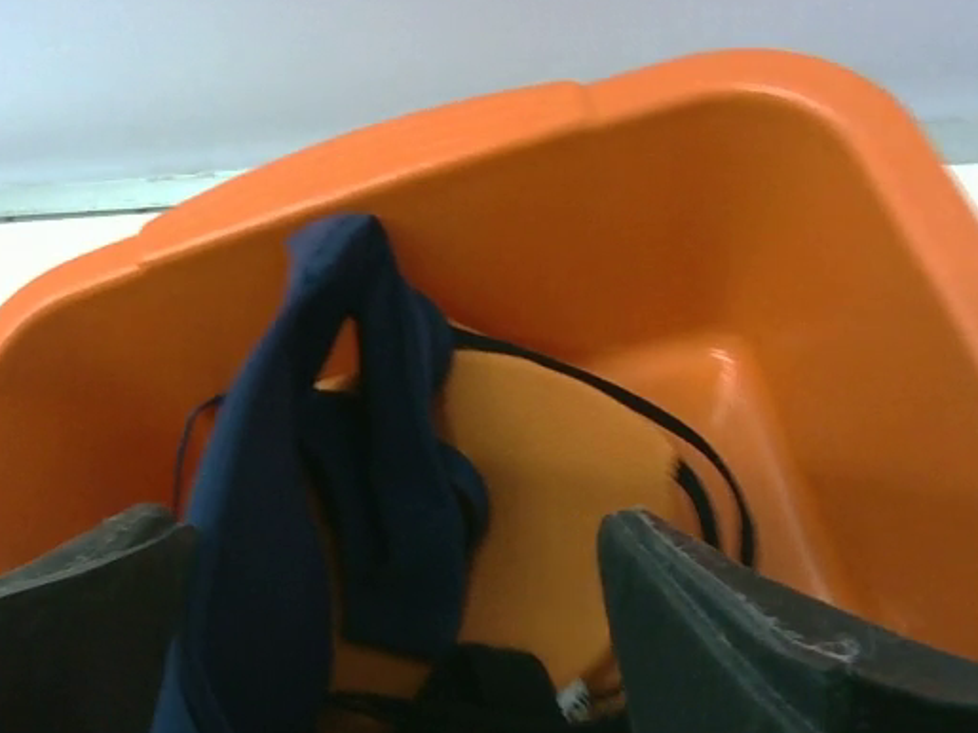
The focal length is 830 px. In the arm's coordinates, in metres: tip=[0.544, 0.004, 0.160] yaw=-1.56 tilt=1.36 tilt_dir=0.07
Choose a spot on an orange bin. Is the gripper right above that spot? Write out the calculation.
Orange bin: pixel (694, 223)
Spot straight below the gripper: (490, 639)
Offset right in the image ≈ 0.072 m
Offset up in the image ≈ 0.117 m
Image right, in the arm's axes = (cos(yaw), sin(yaw)) = (cos(-1.56), sin(-1.56)) = (0.011, -1.000)
Image up, in the arm's axes = (-sin(yaw), cos(yaw)) = (1.000, 0.011)
Move = offset right × image right + offset up × image up = 0.072 × (0.011, -1.000) + 0.117 × (1.000, 0.011) = (0.118, -0.071) m
New position = tip + move = (0.544, 0.004) + (0.118, -0.071) = (0.662, -0.067) m
Distance to move = √(0.118² + (-0.071)²) = 0.138 m
Lined up (within 0.02 m)? 0.138 ≥ 0.02, so no
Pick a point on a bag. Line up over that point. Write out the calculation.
Bag: pixel (432, 473)
Spot straight below the gripper: (490, 639)
Offset right in the image ≈ -0.012 m
Offset up in the image ≈ 0.044 m
Image right, in the arm's axes = (cos(yaw), sin(yaw)) = (cos(-1.56), sin(-1.56)) = (0.011, -1.000)
Image up, in the arm's axes = (-sin(yaw), cos(yaw)) = (1.000, 0.011)
Move = offset right × image right + offset up × image up = -0.012 × (0.011, -1.000) + 0.044 × (1.000, 0.011) = (0.044, 0.012) m
New position = tip + move = (0.544, 0.004) + (0.044, 0.012) = (0.588, 0.016) m
Distance to move = √(0.044² + 0.012²) = 0.046 m
Lined up before the move (within 0.02 m)? 0.046 ≥ 0.02, so no
